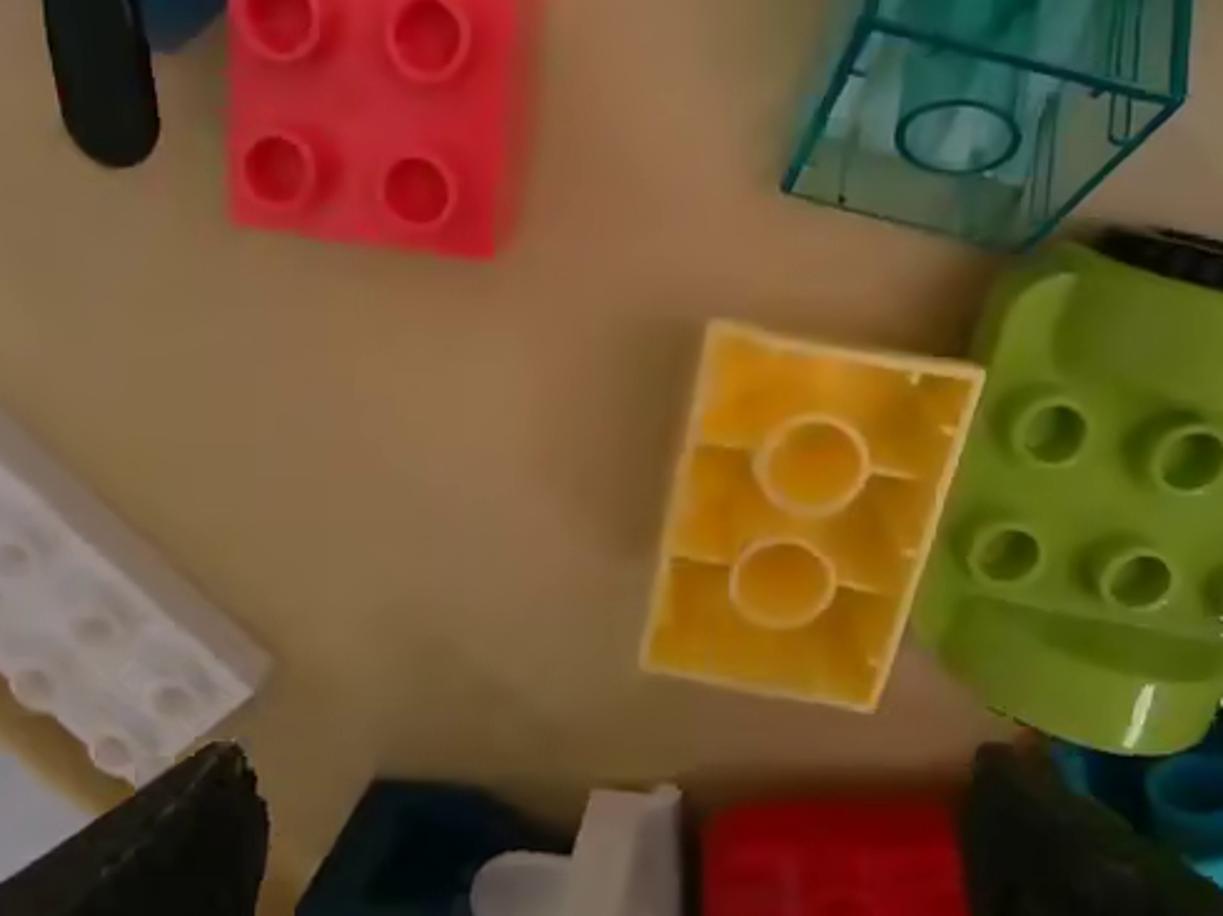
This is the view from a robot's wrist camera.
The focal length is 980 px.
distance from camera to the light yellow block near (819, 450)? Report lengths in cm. 11.9 cm or so.
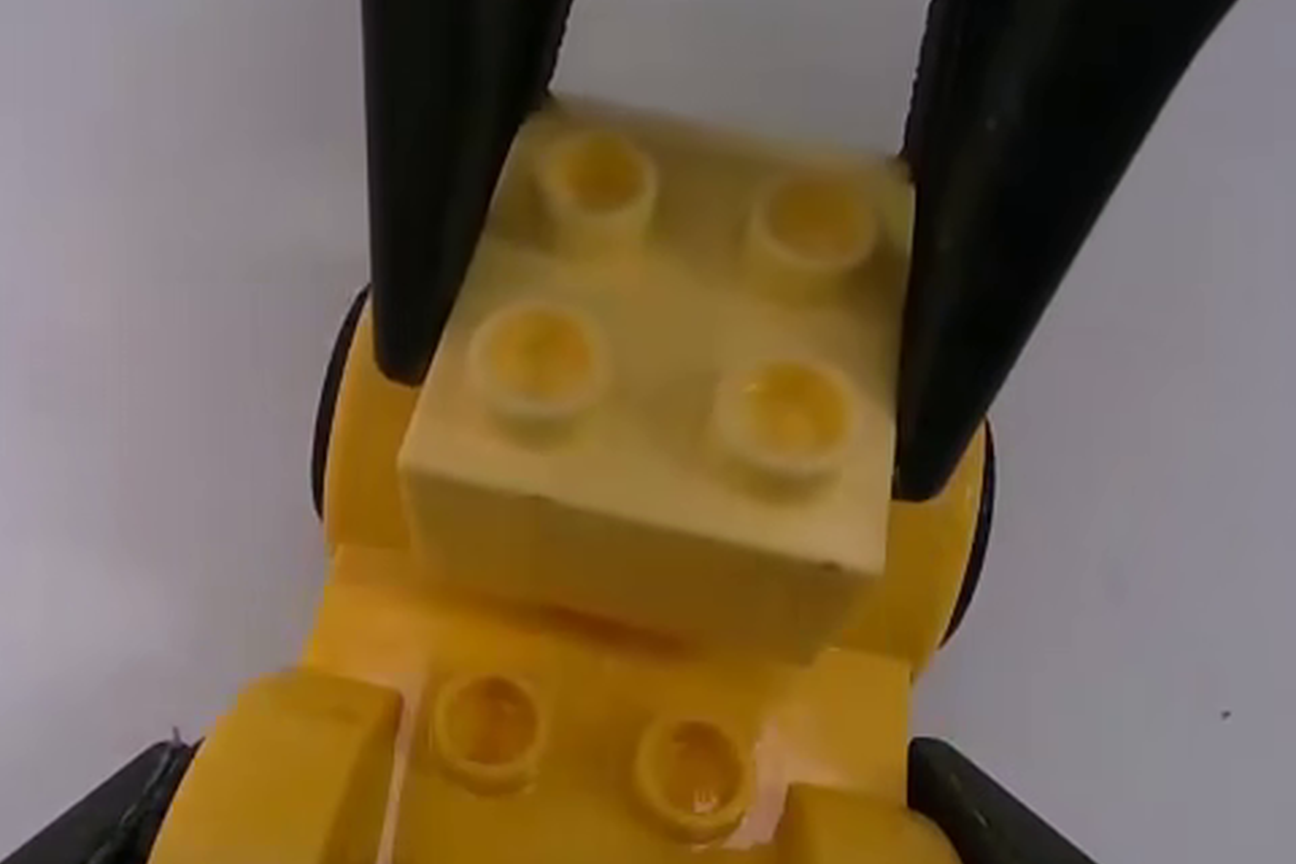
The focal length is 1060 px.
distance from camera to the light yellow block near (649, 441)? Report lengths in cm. 7.2 cm or so.
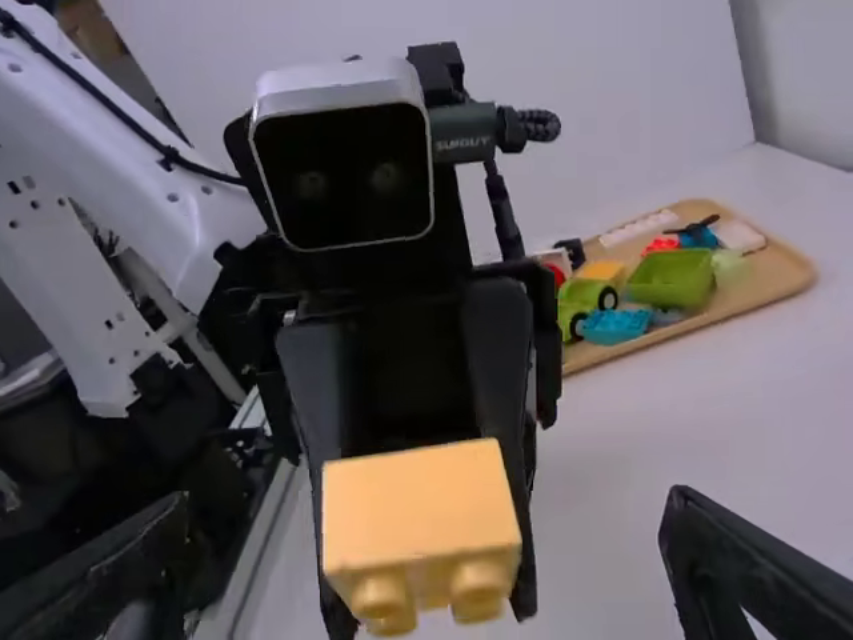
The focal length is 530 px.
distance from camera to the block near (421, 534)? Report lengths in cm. 8.6 cm or so.
